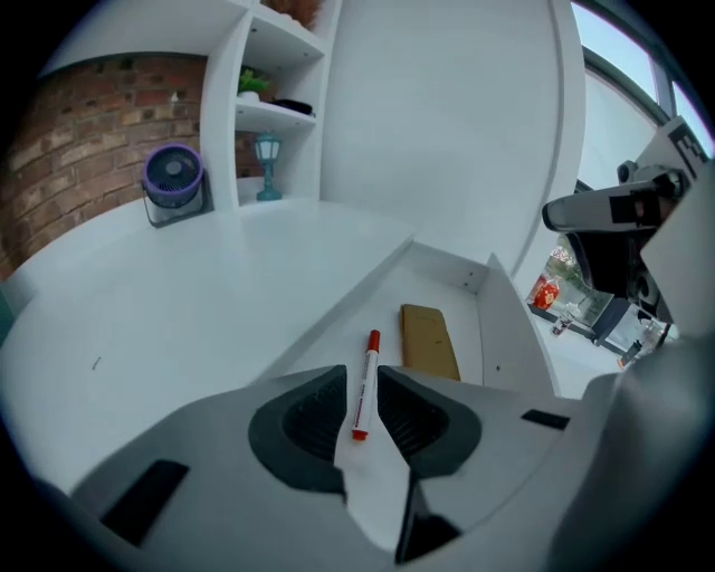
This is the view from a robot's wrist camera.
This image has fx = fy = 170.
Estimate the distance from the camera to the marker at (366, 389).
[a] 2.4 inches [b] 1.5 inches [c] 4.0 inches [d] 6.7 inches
d

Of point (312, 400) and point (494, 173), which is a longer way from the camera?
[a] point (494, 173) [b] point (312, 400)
a

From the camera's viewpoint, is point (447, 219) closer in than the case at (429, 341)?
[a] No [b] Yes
a

